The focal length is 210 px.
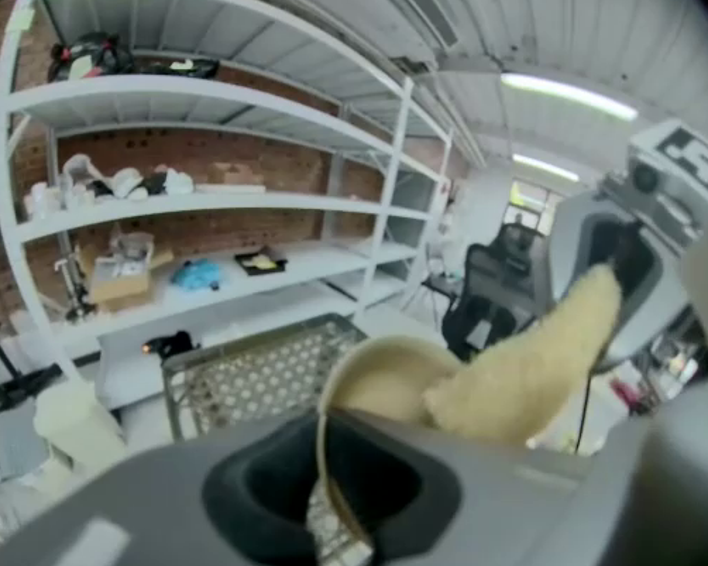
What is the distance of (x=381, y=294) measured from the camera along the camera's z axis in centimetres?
207.2

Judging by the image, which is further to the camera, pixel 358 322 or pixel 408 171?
pixel 408 171

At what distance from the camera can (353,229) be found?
2206mm

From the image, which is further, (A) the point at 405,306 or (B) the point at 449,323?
(A) the point at 405,306

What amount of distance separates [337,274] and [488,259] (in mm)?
1477

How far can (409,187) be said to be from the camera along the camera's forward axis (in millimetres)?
2217

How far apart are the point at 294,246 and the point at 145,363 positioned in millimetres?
1253

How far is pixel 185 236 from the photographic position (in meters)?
1.05

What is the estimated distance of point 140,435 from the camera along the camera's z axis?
55.2cm

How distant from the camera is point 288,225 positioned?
5.418ft

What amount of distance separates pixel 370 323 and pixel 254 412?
4.968ft

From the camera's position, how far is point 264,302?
1.46m

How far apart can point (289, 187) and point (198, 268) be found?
39.75 inches

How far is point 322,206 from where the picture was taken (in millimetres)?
1055

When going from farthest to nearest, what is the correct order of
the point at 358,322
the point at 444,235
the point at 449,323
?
the point at 444,235, the point at 358,322, the point at 449,323

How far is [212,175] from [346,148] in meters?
1.13

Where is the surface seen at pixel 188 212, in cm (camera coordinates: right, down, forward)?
(-96.8, -45.0, 101.8)

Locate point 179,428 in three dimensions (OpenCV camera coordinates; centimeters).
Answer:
(-33.6, 28.4, 27.4)

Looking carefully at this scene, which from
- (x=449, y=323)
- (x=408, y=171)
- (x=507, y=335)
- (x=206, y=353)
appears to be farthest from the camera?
(x=408, y=171)

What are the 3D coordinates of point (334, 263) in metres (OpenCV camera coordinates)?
(-0.126, -0.134, 1.426)

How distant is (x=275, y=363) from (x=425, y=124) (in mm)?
2056

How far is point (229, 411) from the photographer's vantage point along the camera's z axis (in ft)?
1.15

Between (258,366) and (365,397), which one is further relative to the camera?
(258,366)
